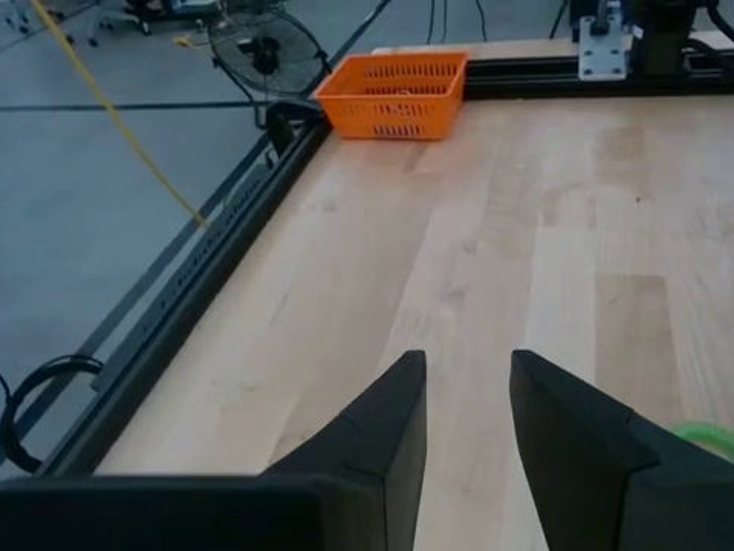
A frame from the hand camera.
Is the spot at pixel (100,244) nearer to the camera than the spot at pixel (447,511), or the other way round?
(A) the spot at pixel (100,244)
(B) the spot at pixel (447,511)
B
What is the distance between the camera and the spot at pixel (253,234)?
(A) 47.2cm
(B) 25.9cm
A
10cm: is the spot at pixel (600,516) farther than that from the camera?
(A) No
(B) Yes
A
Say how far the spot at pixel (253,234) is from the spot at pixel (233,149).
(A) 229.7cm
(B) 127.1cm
A
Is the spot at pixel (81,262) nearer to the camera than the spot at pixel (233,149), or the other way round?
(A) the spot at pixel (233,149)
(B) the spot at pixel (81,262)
B
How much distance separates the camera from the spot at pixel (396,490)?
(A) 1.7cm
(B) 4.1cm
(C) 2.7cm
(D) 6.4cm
D
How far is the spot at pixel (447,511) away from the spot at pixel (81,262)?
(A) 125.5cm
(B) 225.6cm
B
